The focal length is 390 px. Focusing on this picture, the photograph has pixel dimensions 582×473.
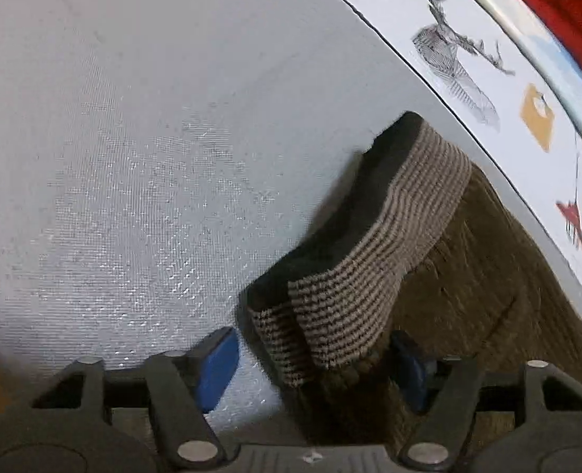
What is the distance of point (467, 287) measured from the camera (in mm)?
185

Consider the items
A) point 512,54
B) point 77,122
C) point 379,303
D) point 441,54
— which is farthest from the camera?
point 512,54

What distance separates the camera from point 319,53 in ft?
0.861

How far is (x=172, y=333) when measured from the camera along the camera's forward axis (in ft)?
0.529

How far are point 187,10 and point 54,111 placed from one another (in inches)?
4.54

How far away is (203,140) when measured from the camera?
0.200m

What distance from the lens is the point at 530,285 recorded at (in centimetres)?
21.0

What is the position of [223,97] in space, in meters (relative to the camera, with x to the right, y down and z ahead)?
(-0.039, -0.080, 0.214)

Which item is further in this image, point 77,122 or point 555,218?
point 555,218

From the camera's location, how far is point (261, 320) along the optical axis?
151mm

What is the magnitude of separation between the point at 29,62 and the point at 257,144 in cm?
14.4

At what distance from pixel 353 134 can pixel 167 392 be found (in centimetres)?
20.8

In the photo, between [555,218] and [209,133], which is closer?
[209,133]

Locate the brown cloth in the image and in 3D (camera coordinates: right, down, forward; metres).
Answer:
(483, 291), at (0.102, 0.029, 0.189)

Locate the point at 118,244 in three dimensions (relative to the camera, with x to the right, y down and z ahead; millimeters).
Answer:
(-77, 3, 163)

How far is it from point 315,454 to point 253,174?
0.539 ft

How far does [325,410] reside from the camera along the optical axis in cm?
14.7

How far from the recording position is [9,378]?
12.3 centimetres
